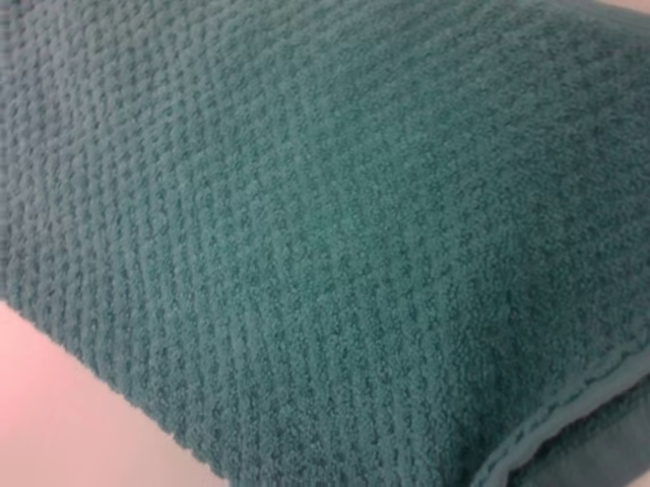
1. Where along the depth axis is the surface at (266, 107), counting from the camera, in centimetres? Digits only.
20.8
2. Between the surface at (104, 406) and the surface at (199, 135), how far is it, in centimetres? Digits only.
10.1
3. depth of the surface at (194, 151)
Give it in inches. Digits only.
8.4
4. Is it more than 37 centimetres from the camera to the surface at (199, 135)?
No.
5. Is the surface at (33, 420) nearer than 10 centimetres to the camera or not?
No.
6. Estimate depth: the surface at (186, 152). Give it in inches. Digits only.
8.4
